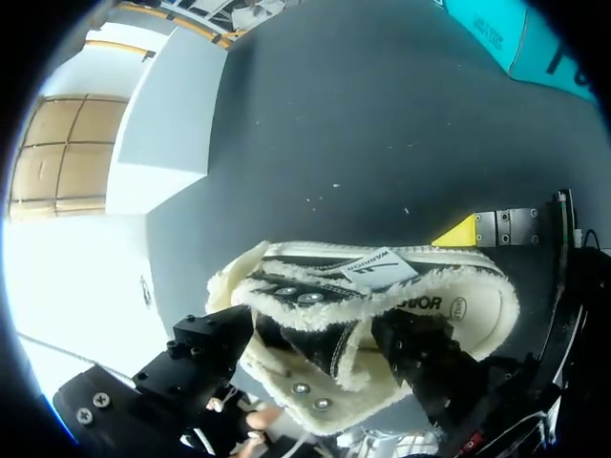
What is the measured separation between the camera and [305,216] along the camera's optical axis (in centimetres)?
18.3

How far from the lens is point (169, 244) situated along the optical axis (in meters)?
0.342

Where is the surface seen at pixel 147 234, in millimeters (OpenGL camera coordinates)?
(-467, 2, -435)

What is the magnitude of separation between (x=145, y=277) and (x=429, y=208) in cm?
133.3

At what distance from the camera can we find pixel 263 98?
20.4 cm

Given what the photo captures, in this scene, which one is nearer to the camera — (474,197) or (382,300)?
(382,300)

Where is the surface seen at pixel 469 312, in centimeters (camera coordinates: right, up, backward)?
(10.3, -5.0, -9.4)

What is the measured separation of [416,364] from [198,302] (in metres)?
0.342

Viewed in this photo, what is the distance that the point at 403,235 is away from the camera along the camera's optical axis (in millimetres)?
142

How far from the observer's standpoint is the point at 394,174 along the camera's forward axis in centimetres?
14.3

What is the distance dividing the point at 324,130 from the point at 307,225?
0.298 feet

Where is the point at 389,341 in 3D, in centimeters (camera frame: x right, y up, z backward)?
(3.5, -4.7, -7.6)

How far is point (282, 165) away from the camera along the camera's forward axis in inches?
7.60

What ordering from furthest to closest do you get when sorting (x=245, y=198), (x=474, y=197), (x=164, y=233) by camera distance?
(x=164, y=233) > (x=245, y=198) > (x=474, y=197)

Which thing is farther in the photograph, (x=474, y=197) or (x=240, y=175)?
(x=240, y=175)

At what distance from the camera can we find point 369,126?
0.148 metres

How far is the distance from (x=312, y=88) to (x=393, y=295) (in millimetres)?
205

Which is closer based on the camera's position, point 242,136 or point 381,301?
point 381,301

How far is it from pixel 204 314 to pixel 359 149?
12.97 inches

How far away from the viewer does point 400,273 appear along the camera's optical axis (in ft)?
0.323

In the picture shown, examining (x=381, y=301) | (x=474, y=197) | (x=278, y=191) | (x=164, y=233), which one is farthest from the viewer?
(x=164, y=233)

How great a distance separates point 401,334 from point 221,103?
352 mm

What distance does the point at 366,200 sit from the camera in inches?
6.12
